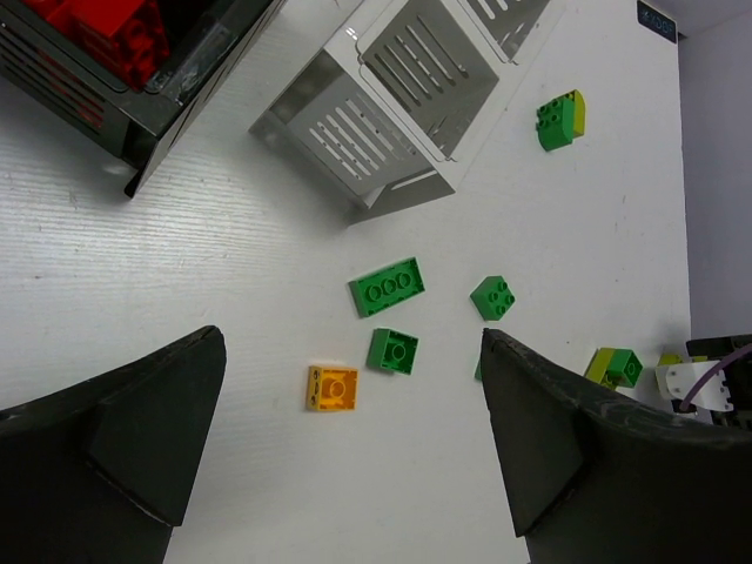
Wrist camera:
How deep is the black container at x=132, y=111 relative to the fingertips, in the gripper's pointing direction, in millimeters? 87mm.
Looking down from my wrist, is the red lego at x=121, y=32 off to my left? Yes.
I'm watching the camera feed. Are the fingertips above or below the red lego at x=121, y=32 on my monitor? In the photo, the fingertips are below the red lego at x=121, y=32.
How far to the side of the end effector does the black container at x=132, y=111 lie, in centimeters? It comes to 8.9cm left.
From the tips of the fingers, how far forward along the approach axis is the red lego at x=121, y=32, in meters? It's 0.135m.
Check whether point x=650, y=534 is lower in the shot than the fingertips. Yes.
